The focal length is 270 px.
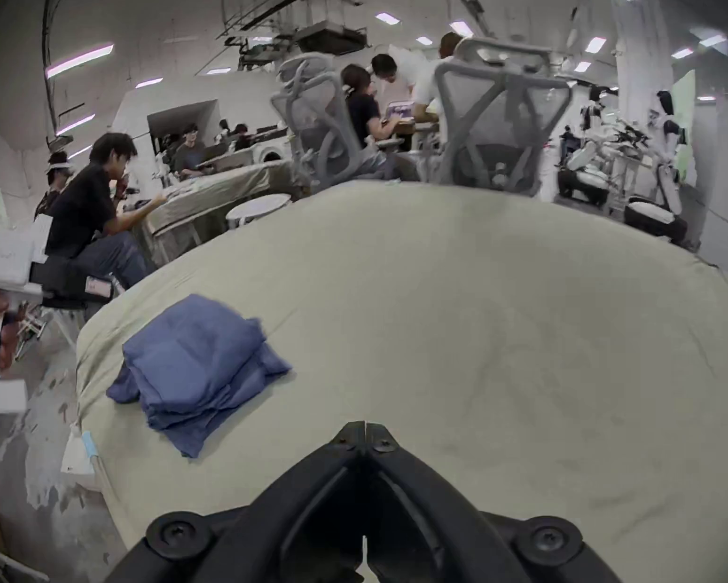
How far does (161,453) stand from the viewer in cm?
18.7

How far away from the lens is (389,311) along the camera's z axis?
34.8cm

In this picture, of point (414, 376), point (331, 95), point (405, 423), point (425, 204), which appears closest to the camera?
point (405, 423)

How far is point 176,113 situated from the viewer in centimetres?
401.8

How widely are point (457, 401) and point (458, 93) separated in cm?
97.2

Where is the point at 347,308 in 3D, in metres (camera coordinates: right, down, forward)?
(-0.023, 0.023, 0.362)

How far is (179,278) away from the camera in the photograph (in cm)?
53.1

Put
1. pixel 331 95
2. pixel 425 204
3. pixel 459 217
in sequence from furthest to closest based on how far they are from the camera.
pixel 331 95 → pixel 425 204 → pixel 459 217

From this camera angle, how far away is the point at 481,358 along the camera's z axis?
26.4cm

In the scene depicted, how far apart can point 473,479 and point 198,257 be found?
2.406 ft

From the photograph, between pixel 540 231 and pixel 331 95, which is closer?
pixel 540 231

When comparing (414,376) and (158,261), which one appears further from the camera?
(158,261)

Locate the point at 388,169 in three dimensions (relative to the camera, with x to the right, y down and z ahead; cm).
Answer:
(14.0, -71.4, 146.8)

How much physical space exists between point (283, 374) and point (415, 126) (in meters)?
1.269

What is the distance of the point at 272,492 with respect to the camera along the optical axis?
5.8 centimetres

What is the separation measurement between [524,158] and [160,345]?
1.206m

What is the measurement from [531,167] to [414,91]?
67.3 cm

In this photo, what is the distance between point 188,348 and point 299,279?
0.226 m

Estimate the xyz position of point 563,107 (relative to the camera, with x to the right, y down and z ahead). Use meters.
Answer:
(0.705, -0.678, 0.631)

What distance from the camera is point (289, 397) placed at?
24.7 centimetres

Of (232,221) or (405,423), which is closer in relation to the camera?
(405,423)

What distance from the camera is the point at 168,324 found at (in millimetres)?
285

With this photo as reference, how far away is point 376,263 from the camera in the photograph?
0.462m
